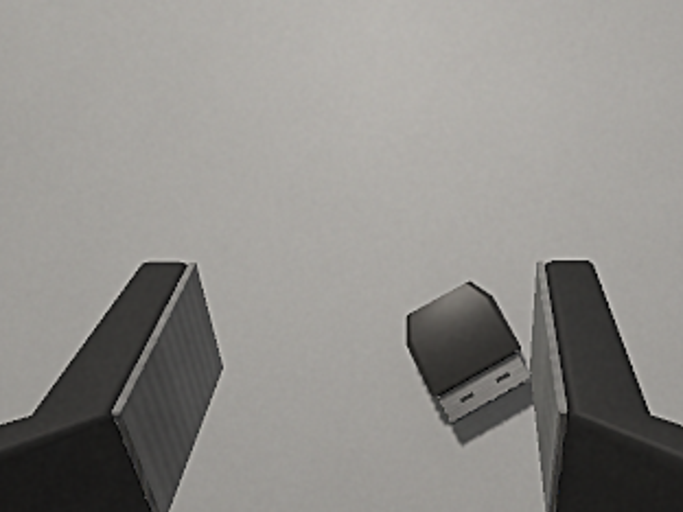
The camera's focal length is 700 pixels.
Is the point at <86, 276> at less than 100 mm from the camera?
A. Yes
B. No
B.

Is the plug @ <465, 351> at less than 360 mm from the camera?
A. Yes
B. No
A.

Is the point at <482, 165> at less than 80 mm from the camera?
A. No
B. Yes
A.

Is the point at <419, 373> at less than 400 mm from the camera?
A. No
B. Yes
B.

